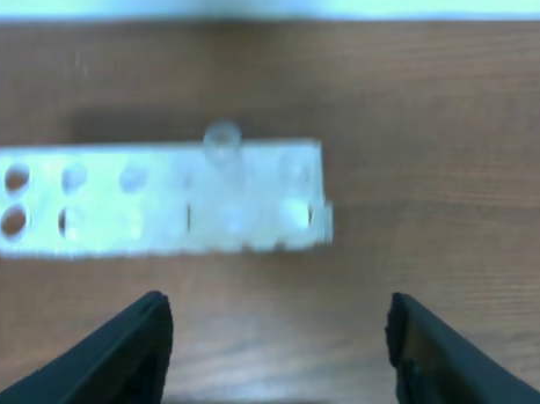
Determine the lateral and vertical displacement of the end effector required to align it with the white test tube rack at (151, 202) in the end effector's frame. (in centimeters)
Left by 7.2 centimeters; down by 2.6 centimeters.
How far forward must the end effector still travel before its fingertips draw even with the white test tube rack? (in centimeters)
10.9 centimeters.
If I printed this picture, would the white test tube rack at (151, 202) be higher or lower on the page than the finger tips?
Higher.
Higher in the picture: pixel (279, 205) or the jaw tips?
Pixel (279, 205).
